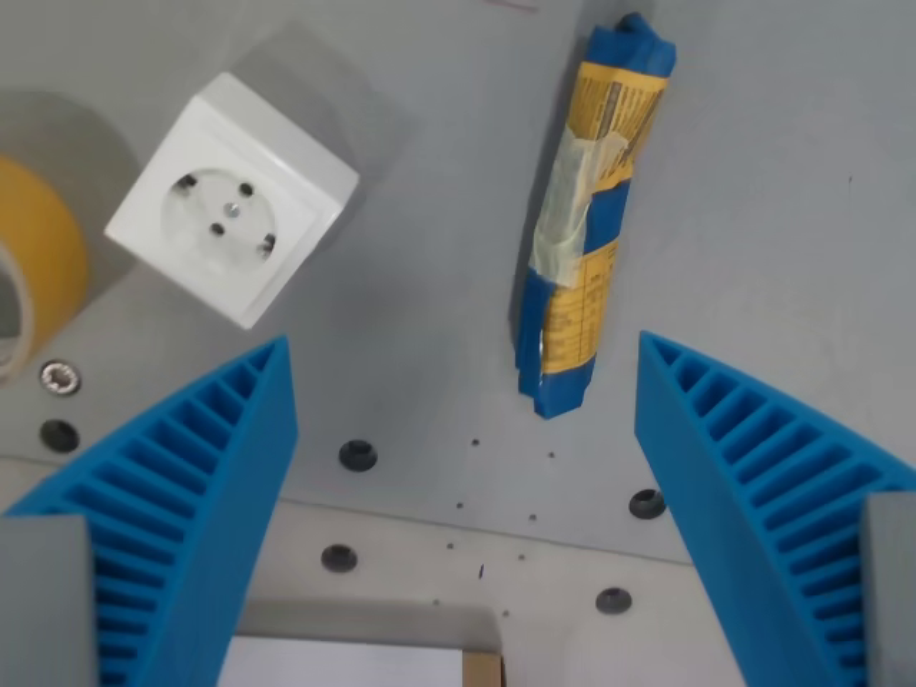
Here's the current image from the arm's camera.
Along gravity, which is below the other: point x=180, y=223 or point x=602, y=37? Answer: It's point x=602, y=37.
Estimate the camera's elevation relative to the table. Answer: The camera is at 34.4 centimetres.
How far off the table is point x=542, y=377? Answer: It's 3.7 centimetres up.
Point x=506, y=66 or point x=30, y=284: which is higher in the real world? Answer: It's point x=30, y=284.
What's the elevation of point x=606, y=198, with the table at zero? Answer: Its height is 2.2 centimetres.
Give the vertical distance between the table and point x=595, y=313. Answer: It's 2.4 centimetres up.
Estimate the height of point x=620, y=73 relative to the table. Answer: Its height is 3.4 centimetres.
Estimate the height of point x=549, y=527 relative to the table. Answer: Its height is 0.0 centimetres.
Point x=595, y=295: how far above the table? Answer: Its height is 2.5 centimetres.
